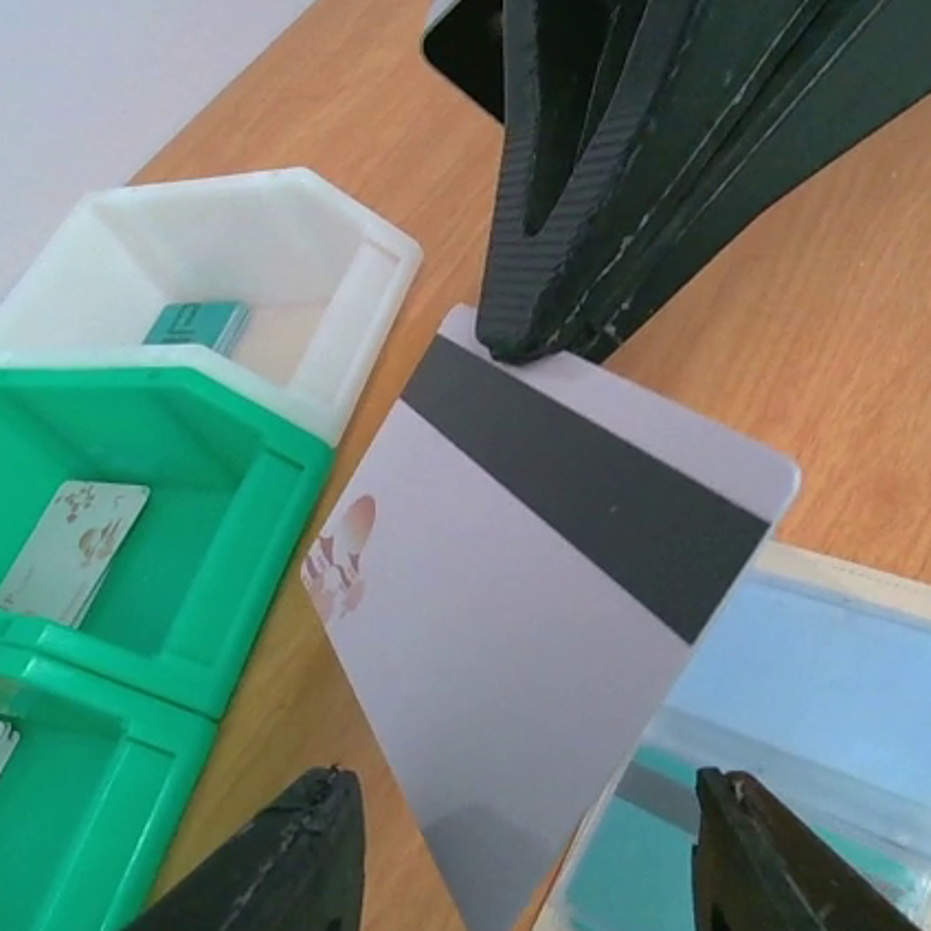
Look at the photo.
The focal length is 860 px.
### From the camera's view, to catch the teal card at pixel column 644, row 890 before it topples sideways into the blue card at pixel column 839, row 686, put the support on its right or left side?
Right

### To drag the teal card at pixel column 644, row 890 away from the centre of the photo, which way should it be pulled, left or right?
Right

